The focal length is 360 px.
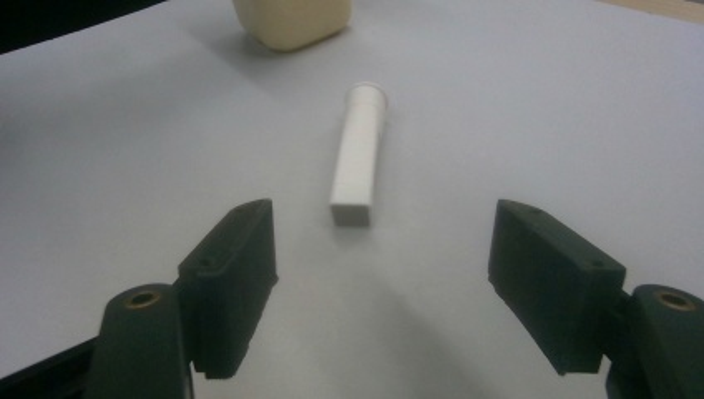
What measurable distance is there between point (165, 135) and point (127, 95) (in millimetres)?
74

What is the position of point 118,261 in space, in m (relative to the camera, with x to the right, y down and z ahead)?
(-0.114, 0.031, 0.176)

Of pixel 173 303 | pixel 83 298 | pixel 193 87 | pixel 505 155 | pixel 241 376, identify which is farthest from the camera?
pixel 193 87

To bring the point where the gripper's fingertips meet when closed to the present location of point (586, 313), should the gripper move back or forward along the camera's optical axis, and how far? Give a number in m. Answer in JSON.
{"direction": "back", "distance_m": 0.045}

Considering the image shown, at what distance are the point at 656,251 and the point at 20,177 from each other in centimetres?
34.8

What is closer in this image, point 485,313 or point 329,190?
point 485,313

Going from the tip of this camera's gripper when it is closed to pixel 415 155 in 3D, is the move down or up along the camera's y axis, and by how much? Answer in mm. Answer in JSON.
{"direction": "up", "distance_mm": 31}

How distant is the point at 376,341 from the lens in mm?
139

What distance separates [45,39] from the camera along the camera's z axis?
1.298 ft

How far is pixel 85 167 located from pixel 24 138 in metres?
0.072

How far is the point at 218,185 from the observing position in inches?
8.04

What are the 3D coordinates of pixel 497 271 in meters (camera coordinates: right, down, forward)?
(0.038, 0.019, 0.095)

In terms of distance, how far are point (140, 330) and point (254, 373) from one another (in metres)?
0.091

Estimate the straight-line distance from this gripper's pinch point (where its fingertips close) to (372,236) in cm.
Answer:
6.0

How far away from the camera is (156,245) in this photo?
0.591ft

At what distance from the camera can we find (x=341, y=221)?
0.173 m

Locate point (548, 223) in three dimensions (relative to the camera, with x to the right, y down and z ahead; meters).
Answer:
(0.045, 0.006, 0.083)

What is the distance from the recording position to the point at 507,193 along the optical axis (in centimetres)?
18.1

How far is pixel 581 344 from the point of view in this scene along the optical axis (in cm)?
6.9

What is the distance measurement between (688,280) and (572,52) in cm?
18.3

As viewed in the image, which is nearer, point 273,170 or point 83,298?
point 83,298

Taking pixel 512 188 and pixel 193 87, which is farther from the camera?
pixel 193 87

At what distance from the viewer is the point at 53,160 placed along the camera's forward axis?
0.234 meters

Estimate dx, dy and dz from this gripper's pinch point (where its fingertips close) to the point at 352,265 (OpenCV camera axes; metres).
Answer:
(-0.008, 0.023, 0.050)

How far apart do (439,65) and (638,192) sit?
15.1 cm

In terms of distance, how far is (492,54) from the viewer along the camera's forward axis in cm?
26.8

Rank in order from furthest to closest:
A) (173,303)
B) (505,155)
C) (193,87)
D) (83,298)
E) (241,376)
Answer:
(193,87)
(505,155)
(83,298)
(241,376)
(173,303)
